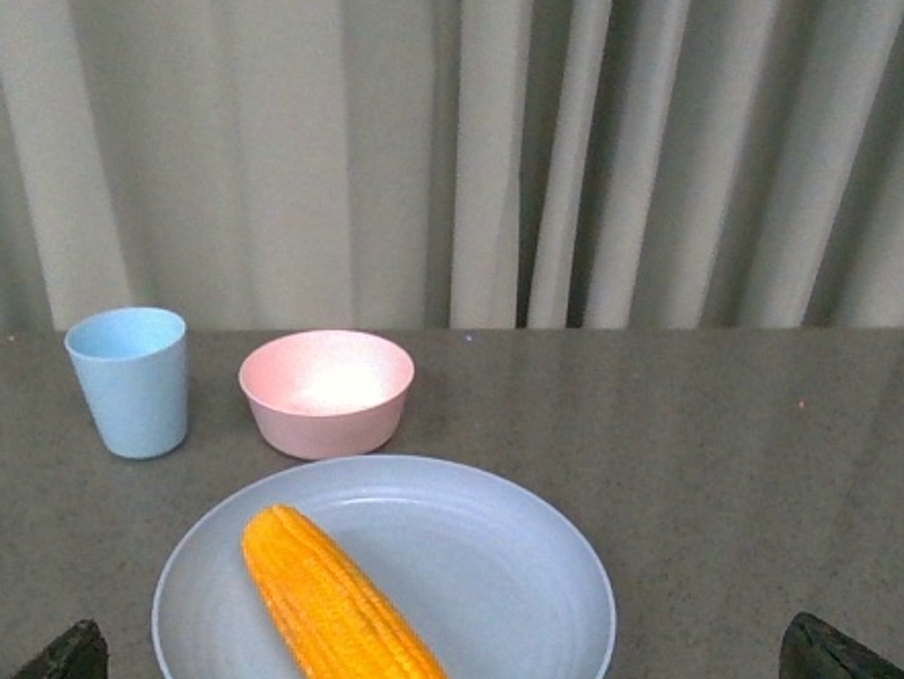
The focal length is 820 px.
If the true camera distance of the corn were mistakenly recorded as the distance of the cup, would the recorded value for the cup be too high or too low? Too low
If the cup and the corn swapped places, which one would move rightward in the picture, the corn or the cup? The cup
Suppose a leash fixed at the camera lets a toy go as far as the corn at most. Could the toy get to the cup? No
Drawing a vertical divider line midway between the cup and the corn, which side of it is the cup on, right or left? Left
